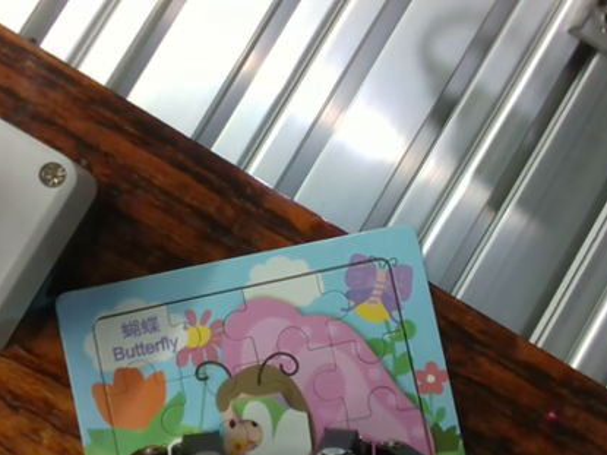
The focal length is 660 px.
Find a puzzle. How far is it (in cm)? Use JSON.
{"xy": [269, 346], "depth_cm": 26.5}
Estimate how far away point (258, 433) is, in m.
0.263
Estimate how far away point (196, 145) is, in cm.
27.1
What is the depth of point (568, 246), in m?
0.284
